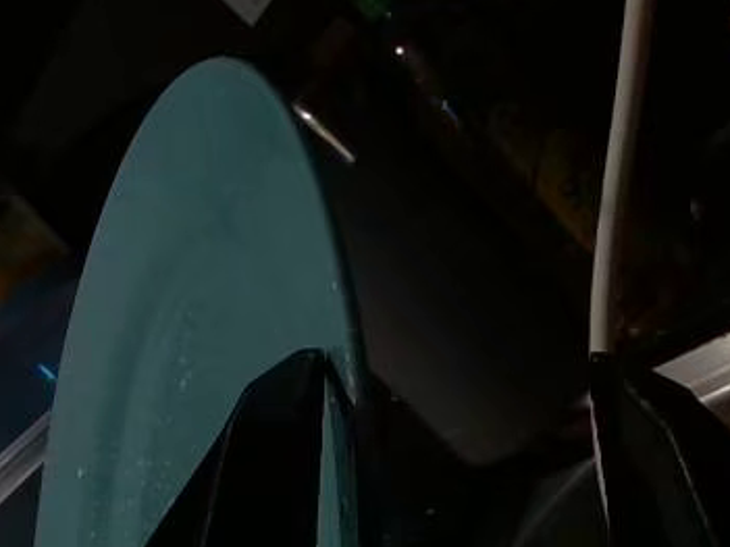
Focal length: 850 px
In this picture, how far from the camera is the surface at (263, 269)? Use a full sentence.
The distance between the lens and the surface at (263, 269) is 6.3 inches.
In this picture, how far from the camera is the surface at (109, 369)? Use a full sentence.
The distance between the lens and the surface at (109, 369) is 9.4 inches.
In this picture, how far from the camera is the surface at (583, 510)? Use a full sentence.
The distance between the lens and the surface at (583, 510) is 19.7 inches.
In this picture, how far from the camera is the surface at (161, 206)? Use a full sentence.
The distance between the lens and the surface at (161, 206) is 8.2 inches.
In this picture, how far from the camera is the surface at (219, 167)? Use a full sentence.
The distance between the lens and the surface at (219, 167) is 6.9 inches.
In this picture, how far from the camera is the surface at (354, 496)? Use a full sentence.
The distance between the lens and the surface at (354, 496) is 3.6 inches.
